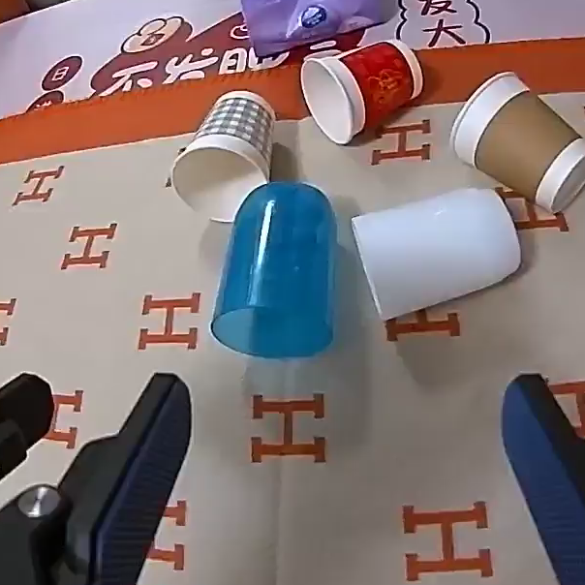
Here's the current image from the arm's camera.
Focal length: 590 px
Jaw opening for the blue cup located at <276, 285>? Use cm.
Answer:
6.7 centimetres
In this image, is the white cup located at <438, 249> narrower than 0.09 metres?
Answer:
Yep
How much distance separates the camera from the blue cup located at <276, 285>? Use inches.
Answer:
13.4 inches
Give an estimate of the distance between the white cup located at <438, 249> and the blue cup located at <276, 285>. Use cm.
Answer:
9.6 centimetres
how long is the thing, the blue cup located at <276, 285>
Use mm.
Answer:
110 millimetres
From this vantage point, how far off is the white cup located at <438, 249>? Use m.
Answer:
0.340 metres
